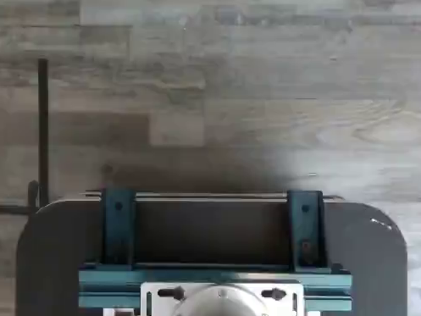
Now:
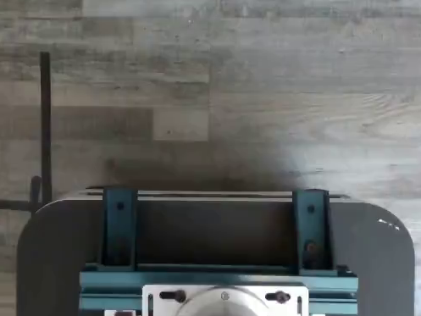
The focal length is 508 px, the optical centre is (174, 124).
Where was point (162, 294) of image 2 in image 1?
[160, 292]
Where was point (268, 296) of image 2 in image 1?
[264, 293]
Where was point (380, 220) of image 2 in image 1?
[373, 220]
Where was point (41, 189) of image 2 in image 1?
[38, 194]
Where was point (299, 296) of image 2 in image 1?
[294, 293]
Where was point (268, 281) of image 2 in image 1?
[264, 279]
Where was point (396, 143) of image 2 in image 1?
[388, 148]
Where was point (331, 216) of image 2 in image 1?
[325, 216]
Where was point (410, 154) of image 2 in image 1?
[402, 159]
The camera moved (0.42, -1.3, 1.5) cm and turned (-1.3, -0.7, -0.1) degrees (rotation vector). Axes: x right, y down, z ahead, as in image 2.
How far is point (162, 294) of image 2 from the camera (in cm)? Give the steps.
Same point in image 1: (160, 292)
Lens distortion: small
With the camera's turn undone = (160, 292) rotated by (1.3, 0.7, 0.1) degrees = (166, 279)
Disparity in y = 279 - 294 = -15 px
Pixels from centre = 279 - 124 = 155 px
Depth = (focal length * move down - pixels from centre * move ahead) / disparity = (508 * (-1.3) - 155 * 1.5) / (-15) = (-660.4 - 232.5) / (-15) = -892.9 / (-15) = 59.5 cm
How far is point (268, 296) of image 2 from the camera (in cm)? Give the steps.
Same point in image 1: (264, 293)
Lens distortion: small
With the camera's turn undone = (264, 293) rotated by (1.3, 0.7, 0.1) degrees = (269, 281)
Disparity in y = 281 - 296 = -15 px
Pixels from centre = 281 - 124 = 157 px
Depth = (focal length * move down - pixels from centre * move ahead) / disparity = (508 * (-1.3) - 157 * 1.5) / (-15) = (-660.4 - 235.5) / (-15) = -895.9 / (-15) = 59.7 cm
